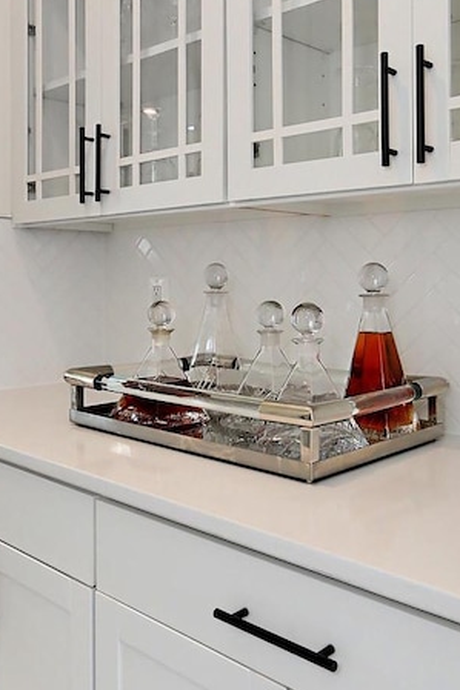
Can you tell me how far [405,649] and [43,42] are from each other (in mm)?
1581

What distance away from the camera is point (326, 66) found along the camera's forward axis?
124 centimetres

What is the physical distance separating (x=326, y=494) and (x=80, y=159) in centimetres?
97

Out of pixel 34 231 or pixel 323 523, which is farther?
pixel 34 231

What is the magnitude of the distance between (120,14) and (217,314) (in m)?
0.70

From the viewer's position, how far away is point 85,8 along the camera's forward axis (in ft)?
5.41

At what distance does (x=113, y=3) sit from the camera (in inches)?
62.0

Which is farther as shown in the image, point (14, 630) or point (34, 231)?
point (34, 231)

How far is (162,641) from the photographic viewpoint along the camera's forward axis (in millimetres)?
1087

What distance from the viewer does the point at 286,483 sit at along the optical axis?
3.71 ft

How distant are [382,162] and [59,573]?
844 mm

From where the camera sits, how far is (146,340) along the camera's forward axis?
207cm

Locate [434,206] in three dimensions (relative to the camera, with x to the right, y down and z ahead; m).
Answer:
(0.39, -0.27, 1.43)

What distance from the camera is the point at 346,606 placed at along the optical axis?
875mm

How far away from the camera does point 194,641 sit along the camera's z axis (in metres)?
1.04

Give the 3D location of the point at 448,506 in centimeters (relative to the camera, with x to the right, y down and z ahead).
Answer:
(28, 21, 104)

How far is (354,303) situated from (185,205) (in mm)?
418

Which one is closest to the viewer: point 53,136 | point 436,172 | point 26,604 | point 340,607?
point 340,607

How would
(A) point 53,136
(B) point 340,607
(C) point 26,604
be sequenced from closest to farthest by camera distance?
(B) point 340,607 < (C) point 26,604 < (A) point 53,136

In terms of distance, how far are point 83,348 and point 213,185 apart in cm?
89

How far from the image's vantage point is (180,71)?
1466 mm

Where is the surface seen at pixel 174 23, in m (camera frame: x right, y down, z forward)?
(-0.11, -0.66, 1.47)

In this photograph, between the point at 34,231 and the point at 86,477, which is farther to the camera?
the point at 34,231
